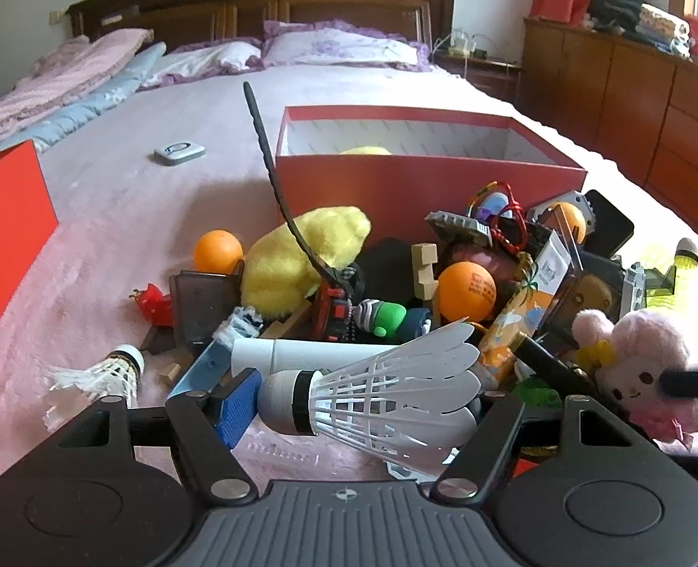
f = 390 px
How far does point <48, 346> lie from the point of view of this shot? Reply in plain English.

It's about 22.7 centimeters away.

Estimate, in the real 3D scene, the distance from point <418, 400> to point <325, 92>. Reply in plain English.

Best guess: 96.4 centimeters.

Taking point <325, 92> as the reference, how far behind it is point <145, 23> in depth? Reply in plain English.

Close to 49.1 centimeters.

In this photo, does point <418, 400> lie less than 6 centimeters from the point the shot was taken from? (Y/N)

N

Which is at a greater distance from the camera, point <389, 318> or point <118, 432>? Reply in plain English.

I'd go with point <389, 318>.

Quick check: how far is point <145, 23> from point <389, 318>? Reply in plain English.

roughly 206.6 centimeters

I need the actual distance from point <48, 346> to point <118, 432>, not the on-screen one. Reply in plain English.

Roughly 23.8 centimeters.

